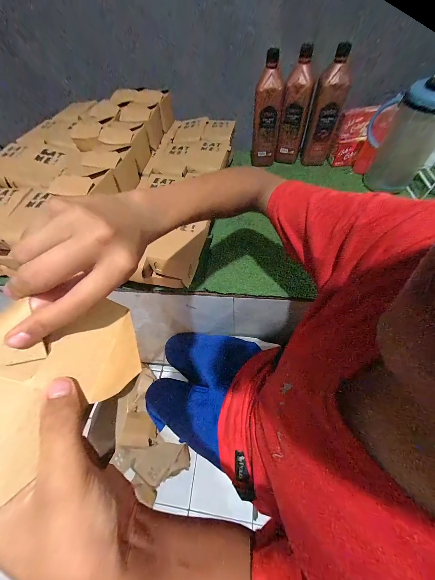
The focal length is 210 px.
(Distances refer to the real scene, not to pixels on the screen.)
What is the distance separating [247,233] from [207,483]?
1.24 metres

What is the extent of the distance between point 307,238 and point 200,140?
52.0cm

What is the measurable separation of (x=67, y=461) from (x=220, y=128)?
2.790ft

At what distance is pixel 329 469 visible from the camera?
25.6cm

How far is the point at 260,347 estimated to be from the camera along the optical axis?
24.20 inches

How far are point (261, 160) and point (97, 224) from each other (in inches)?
28.12

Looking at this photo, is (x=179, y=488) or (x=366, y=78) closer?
(x=366, y=78)

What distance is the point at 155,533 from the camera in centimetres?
16.1

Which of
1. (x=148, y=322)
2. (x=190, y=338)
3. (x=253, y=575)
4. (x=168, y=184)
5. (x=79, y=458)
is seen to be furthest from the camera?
(x=148, y=322)

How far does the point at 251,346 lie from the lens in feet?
2.04

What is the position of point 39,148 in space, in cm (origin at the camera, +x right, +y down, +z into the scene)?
(-45.8, -36.3, 54.9)

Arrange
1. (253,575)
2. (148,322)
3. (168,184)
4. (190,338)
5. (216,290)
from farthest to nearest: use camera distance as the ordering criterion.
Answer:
(148,322) → (190,338) → (168,184) → (216,290) → (253,575)

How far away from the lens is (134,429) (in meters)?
1.11

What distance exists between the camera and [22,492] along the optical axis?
0.12 m

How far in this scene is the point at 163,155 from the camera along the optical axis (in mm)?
613

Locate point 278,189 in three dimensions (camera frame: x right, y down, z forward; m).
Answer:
(0.087, -0.143, 0.306)

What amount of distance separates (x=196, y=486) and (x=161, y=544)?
119.6 centimetres

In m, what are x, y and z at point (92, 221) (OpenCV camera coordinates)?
(-0.085, -0.046, 0.144)

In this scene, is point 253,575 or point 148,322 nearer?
point 253,575

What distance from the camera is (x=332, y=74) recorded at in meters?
0.50

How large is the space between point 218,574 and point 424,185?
2.929 feet

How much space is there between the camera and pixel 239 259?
522 millimetres
